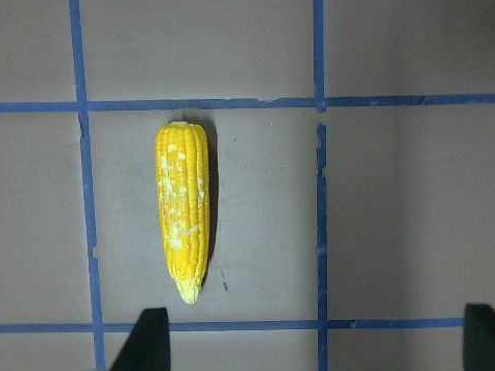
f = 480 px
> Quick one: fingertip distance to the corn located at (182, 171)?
0.305 meters
